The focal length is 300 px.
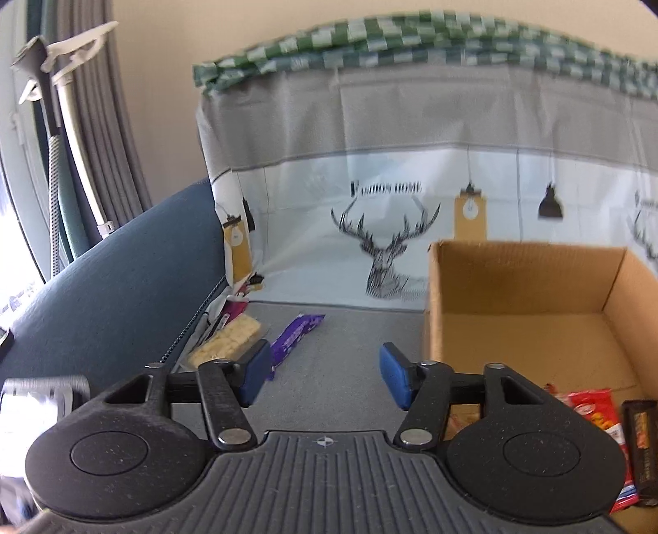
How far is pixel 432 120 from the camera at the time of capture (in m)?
0.472

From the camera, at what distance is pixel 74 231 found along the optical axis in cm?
61.2

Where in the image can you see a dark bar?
(641, 443)

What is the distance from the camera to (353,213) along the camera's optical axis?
0.529 metres

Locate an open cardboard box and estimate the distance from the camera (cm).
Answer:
[526, 267], 30.4 cm

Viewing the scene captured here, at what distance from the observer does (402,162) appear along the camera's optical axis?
0.504 m

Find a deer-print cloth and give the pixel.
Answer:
(387, 246)

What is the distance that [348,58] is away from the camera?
447mm

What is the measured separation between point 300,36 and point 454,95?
11.72 inches

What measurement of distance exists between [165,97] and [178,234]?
0.584 metres

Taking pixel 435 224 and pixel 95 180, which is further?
pixel 95 180

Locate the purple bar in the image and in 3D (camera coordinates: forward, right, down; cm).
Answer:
[295, 334], at (38.9, -3.8, 7.6)

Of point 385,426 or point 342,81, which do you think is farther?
point 342,81

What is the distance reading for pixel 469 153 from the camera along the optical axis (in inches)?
18.53

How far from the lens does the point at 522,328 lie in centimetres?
32.1

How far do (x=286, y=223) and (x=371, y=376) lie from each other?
0.339 metres

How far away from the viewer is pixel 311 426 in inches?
11.53

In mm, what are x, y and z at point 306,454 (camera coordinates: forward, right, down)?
(52, -4, 35)

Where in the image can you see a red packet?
(597, 415)

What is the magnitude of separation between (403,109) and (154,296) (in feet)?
1.630

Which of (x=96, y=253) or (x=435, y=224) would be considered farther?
(x=435, y=224)

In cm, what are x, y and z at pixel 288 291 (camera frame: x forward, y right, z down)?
(51.1, -6.1, 2.8)

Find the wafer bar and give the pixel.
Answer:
[228, 339]
